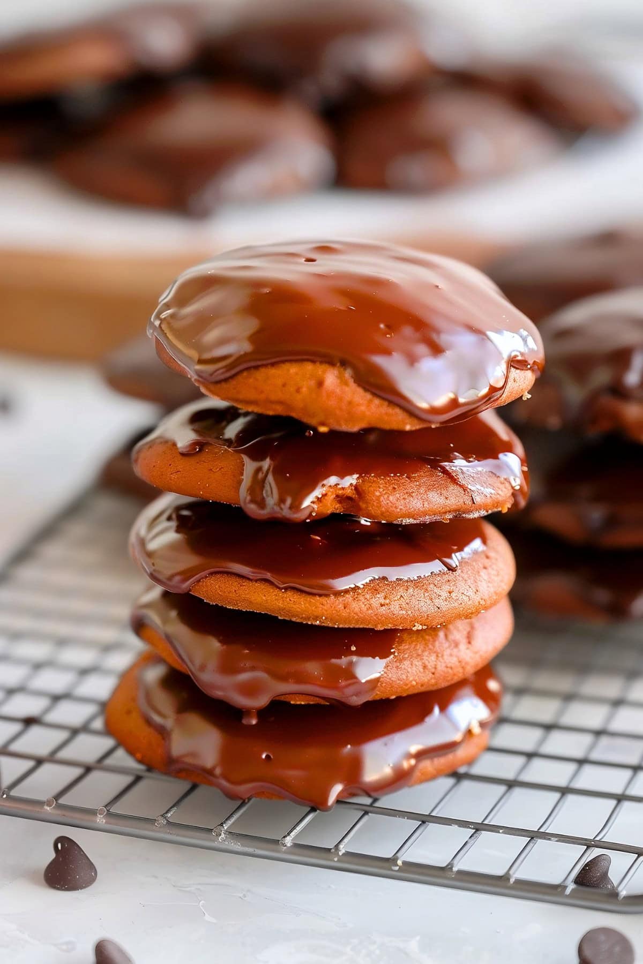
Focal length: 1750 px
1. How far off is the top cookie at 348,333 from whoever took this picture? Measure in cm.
roughly 27.2 centimeters
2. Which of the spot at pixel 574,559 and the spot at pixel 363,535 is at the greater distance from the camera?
the spot at pixel 574,559
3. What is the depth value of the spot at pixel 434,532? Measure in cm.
roughly 29.9 centimeters
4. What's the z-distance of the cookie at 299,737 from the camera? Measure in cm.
roughly 29.4 centimeters
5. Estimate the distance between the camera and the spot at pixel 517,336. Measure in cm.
roughly 28.6 centimeters
